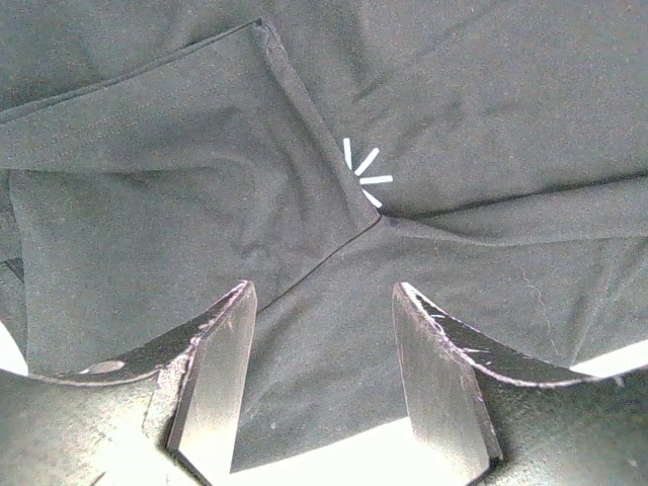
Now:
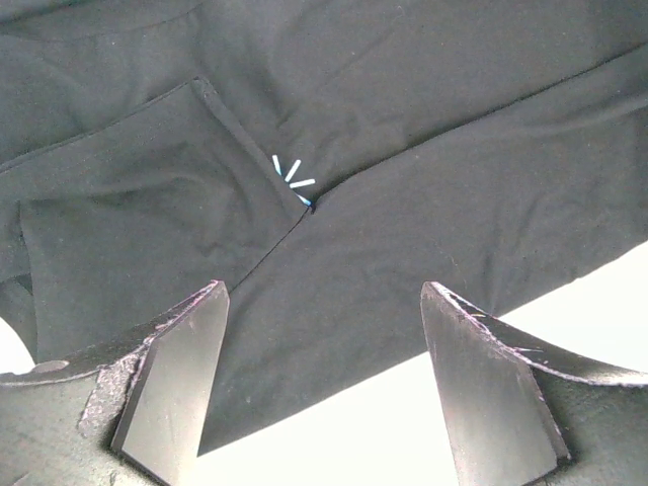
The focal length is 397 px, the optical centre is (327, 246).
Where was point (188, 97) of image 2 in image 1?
[244, 47]
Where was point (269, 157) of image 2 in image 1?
[339, 140]
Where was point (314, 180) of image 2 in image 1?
[392, 178]
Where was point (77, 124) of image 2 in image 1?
[90, 66]
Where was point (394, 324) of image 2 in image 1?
hidden
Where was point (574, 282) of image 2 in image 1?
out of view
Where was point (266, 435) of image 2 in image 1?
[288, 463]
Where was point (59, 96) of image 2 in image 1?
[67, 23]
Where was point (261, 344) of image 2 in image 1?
[297, 367]
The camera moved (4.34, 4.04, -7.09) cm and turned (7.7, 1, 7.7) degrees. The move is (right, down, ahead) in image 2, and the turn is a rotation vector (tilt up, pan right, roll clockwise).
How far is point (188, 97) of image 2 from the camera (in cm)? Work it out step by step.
In image 1: (244, 47)
Lens distortion: small
Without the rotation = (244, 47) rotated by (-7.7, -1, -7.7) degrees = (220, 122)
Shift in x = 220 − 188 = 32 px
Pixels from centre = 220 − 327 = -107 px
Depth = (focal length × move right − pixels from centre × move ahead) / shift = (397 × 4.34 − (-107) × (-7.09)) / 32 = (1722.98 − 758.63) / 32 = 964.35 / 32 = 30.1 cm
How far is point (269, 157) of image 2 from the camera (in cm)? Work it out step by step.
In image 1: (339, 140)
Lens distortion: small
Without the rotation = (339, 140) rotated by (-7.7, -1, -7.7) degrees = (321, 195)
Shift in x = 321 − 269 = 52 px
Pixels from centre = 321 − 327 = -6 px
Depth = (focal length × move right − pixels from centre × move ahead) / shift = (397 × 4.34 − (-6) × (-7.09)) / 52 = (1722.98 − 42.54) / 52 = 1680.44 / 52 = 32.3 cm
